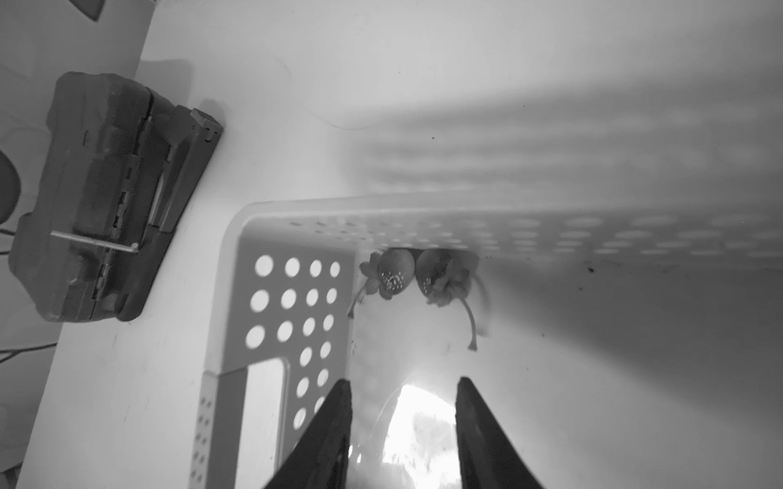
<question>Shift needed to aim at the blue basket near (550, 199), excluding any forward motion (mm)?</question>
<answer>41 mm to the right and 65 mm up.</answer>
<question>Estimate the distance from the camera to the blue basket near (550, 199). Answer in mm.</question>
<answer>Somewhere near 71 mm.</answer>
